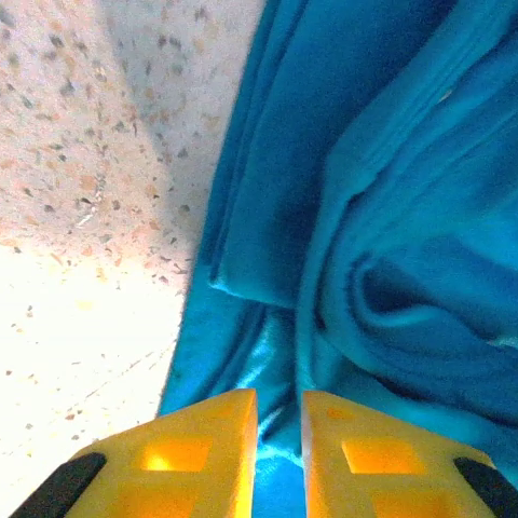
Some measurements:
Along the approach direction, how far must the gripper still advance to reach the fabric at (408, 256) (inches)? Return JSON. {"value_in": 1.6}
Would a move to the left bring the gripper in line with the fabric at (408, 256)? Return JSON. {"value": false}
